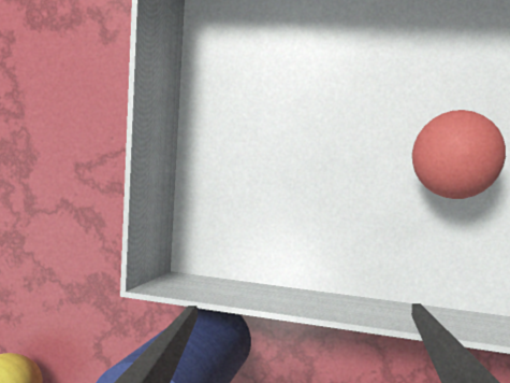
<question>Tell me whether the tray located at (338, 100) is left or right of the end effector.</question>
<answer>Right.</answer>
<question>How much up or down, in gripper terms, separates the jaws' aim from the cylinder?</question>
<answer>Down 33 millimeters.</answer>
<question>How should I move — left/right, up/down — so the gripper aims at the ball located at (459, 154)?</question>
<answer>Right 63 millimeters; up 56 millimeters.</answer>
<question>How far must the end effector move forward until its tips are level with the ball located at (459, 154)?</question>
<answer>27 millimeters.</answer>
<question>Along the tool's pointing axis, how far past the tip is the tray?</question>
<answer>79 millimeters.</answer>
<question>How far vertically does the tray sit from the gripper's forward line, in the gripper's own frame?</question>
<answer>Up 78 millimeters.</answer>
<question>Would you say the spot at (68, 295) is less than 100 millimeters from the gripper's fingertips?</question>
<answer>No.</answer>
